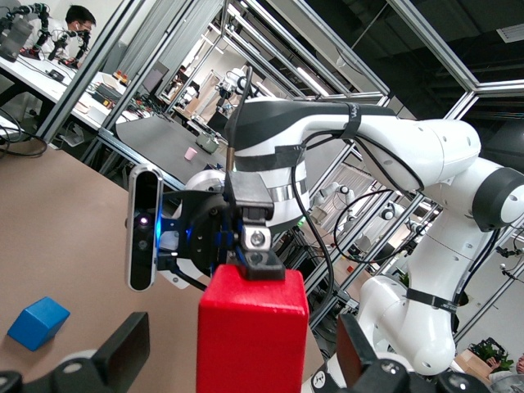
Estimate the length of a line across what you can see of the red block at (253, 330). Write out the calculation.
Physical span: about 4.9 cm
Edges: (198, 328), (306, 332)
Span in pixels = sqrt((306 - 198)^2 + (332 - 328)^2) = 108 px
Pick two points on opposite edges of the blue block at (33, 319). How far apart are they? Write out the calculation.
Physical span: about 6.3 cm
Edges: (22, 311), (54, 334)
Span in pixels = sqrt((54 - 22)^2 + (334 - 311)^2) = 39 px
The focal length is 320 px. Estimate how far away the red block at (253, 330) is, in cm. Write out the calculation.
Depth = focal length * physical span / span in pixels = 320 * 4.9 / 108 = 14.5 cm
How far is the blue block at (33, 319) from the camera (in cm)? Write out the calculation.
Depth = focal length * physical span / span in pixels = 320 * 6.3 / 39 = 51.7 cm
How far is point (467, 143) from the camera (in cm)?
50.2
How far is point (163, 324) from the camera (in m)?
0.745
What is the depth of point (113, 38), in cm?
105.8
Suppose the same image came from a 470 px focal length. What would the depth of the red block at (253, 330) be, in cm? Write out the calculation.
Depth = focal length * physical span / span in pixels = 470 * 4.9 / 108 = 21.3 cm
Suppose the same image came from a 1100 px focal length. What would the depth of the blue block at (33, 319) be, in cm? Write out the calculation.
Depth = focal length * physical span / span in pixels = 1100 * 6.3 / 39 = 177.7 cm
